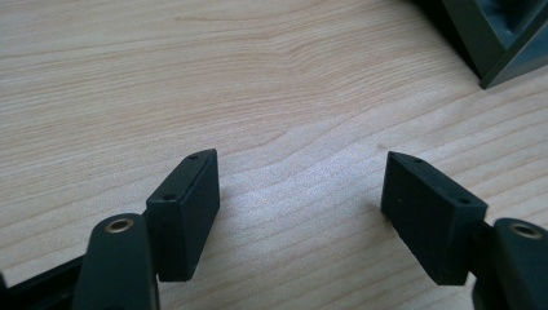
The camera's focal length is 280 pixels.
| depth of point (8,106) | 12.8 centimetres |
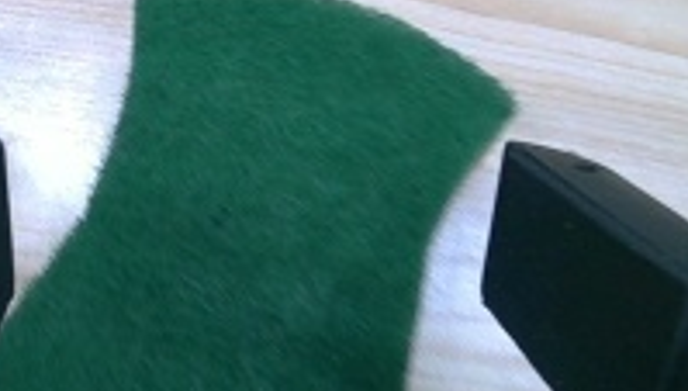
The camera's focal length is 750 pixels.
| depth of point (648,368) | 8.0 centimetres |
